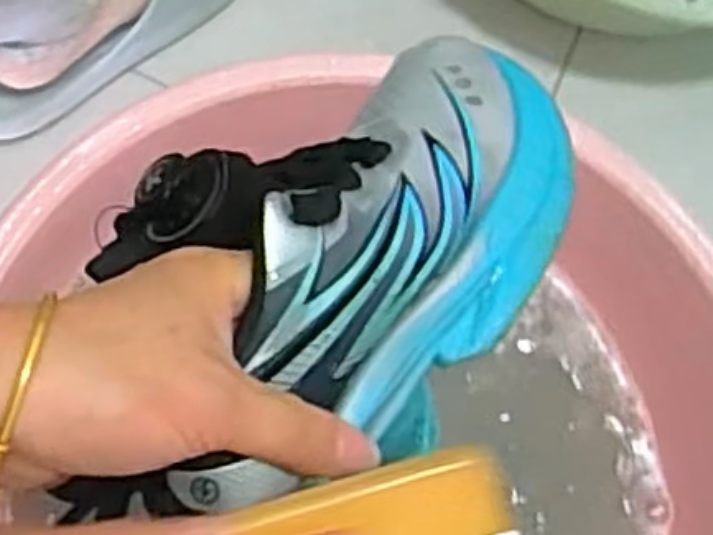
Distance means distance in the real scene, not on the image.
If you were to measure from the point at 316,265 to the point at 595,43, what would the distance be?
0.538m

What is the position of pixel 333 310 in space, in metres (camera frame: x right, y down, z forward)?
(-0.008, 0.013, 0.343)

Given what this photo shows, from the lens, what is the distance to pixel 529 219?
402mm

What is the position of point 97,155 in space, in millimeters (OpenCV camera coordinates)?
(-144, -62, 573)

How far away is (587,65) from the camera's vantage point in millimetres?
817

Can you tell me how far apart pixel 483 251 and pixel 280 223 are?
0.087 meters

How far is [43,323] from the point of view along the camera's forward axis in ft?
0.943

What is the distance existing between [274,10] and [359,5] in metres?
0.067

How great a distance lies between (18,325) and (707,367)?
0.555 metres

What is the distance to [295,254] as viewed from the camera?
0.334m

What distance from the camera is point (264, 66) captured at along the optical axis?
590mm

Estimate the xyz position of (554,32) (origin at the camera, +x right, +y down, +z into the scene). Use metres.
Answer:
(0.144, -0.177, 0.810)

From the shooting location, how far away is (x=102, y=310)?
11.73 inches

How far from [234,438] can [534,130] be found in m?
0.188

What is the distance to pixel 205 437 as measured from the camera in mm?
300

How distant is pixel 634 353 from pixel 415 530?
18.93 inches

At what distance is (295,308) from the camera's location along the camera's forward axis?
1.095 ft

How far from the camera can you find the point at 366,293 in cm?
35.1
